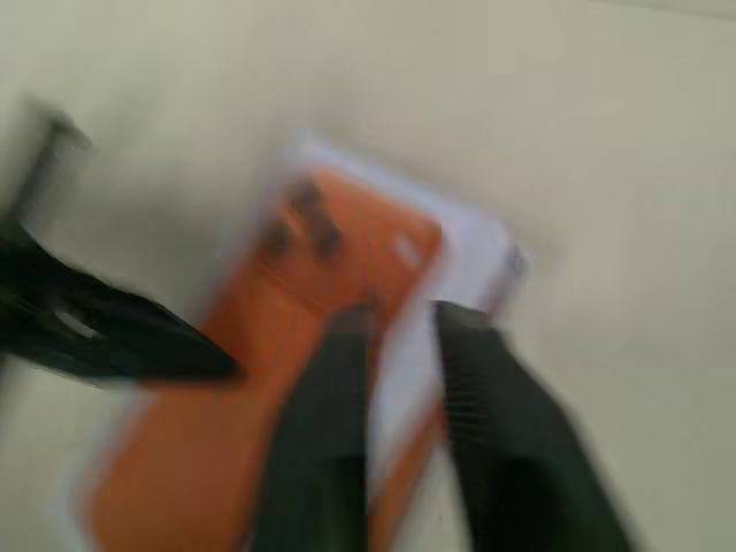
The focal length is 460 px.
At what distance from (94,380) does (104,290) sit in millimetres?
27

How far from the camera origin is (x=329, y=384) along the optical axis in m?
0.069

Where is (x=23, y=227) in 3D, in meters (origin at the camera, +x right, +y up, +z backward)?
(-0.103, 0.015, -0.137)

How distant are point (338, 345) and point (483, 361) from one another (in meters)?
0.024

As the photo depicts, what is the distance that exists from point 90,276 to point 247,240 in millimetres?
61

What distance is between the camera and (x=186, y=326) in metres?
0.143

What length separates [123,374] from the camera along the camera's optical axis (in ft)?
0.450

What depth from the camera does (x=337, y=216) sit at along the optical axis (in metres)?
0.176

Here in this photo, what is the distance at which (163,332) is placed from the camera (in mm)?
139

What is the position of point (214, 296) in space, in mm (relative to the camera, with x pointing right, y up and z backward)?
(-58, -8, -178)

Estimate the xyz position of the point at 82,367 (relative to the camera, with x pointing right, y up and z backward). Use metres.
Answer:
(-0.084, -0.027, -0.134)

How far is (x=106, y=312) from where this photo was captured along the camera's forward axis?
0.135 m

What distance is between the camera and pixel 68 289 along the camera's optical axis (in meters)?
0.134

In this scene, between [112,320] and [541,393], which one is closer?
[541,393]

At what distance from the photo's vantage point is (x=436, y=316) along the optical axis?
86 millimetres

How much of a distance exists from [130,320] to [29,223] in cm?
4.4

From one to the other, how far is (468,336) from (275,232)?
0.118 metres

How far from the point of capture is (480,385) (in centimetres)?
6.8

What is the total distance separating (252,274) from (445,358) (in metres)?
0.116
